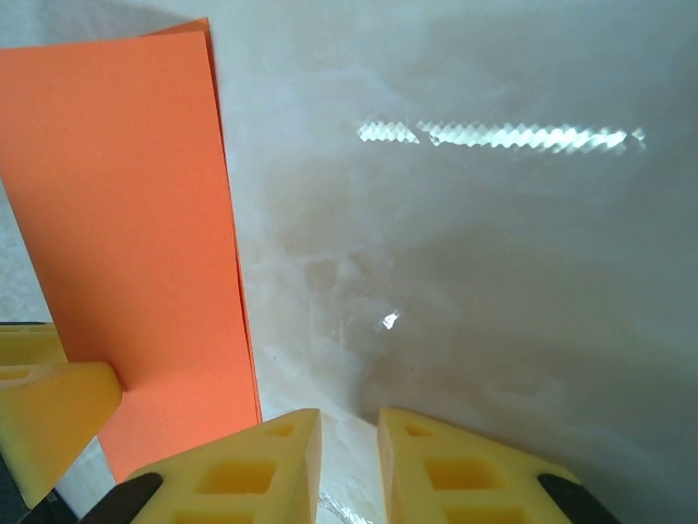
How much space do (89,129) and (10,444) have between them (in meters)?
0.08

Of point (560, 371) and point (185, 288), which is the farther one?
point (185, 288)

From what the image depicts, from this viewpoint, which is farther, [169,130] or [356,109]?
[169,130]

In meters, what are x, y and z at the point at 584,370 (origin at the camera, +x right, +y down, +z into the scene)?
(0.035, 0.015, 0.063)

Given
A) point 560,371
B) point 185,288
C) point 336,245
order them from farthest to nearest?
point 185,288
point 336,245
point 560,371

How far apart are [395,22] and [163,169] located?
0.215ft

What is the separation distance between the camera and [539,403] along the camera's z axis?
0.07 m

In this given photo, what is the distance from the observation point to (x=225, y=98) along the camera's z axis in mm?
93

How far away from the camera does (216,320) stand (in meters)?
0.11

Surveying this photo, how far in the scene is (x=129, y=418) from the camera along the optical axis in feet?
0.48

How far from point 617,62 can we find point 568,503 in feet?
0.18

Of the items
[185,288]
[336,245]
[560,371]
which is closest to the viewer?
[560,371]

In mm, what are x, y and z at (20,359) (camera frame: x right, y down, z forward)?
(-120, 34, 154)

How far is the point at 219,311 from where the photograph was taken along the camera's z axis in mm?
112

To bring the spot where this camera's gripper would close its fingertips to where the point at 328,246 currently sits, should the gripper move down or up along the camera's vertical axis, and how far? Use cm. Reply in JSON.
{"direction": "up", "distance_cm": 3.9}

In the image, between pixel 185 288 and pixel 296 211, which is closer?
pixel 296 211

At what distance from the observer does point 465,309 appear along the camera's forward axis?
0.238ft

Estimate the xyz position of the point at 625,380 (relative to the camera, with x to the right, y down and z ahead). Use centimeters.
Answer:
(3.9, 1.6, 6.0)

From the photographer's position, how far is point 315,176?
84 millimetres

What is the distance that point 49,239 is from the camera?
122mm

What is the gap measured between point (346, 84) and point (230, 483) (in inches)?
2.76

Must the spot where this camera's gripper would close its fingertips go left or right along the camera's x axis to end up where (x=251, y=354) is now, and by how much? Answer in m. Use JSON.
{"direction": "left", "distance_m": 0.027}

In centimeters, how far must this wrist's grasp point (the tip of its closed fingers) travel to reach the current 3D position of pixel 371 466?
1.4

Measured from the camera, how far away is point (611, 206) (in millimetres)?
55

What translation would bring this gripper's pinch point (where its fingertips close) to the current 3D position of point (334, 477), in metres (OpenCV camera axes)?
(-0.005, 0.019, 0.017)

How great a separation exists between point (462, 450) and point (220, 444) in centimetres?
4.1
